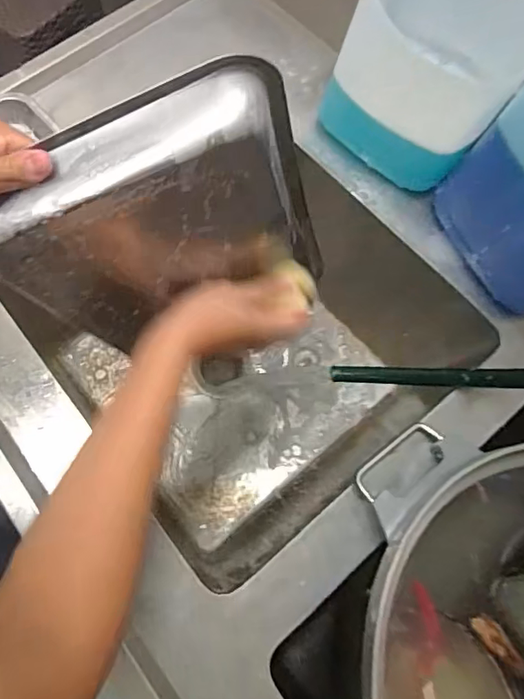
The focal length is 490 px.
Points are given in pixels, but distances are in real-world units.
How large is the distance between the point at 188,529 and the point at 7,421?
39.0 cm

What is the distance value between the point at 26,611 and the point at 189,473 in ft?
1.79

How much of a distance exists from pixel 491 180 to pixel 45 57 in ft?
2.04

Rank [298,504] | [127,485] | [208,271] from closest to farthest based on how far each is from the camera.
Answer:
[127,485] → [208,271] → [298,504]

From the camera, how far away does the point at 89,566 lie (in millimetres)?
335

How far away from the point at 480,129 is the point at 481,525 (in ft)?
1.41

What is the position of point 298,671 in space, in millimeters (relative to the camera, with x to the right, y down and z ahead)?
(35, 462, 793)

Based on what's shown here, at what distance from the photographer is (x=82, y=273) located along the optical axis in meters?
0.39

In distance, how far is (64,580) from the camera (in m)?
0.33

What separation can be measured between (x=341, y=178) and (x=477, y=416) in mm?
343

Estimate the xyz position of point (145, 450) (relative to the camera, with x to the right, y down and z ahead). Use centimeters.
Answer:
(-10.0, 7.9, 39.5)

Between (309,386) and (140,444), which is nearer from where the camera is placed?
(140,444)

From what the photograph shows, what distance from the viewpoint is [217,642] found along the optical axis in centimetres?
51.4

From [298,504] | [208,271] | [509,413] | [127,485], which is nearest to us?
[127,485]

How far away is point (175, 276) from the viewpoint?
43.7cm

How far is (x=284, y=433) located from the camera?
0.88 m

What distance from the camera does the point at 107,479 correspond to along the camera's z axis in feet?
1.23

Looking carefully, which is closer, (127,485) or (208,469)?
(127,485)

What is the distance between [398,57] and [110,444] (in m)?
0.49

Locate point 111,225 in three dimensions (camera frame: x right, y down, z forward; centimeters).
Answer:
(-11.7, -9.4, 34.6)

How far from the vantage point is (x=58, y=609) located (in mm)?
312

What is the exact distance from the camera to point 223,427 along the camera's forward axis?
2.902 ft

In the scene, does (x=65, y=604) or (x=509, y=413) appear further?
(x=509, y=413)
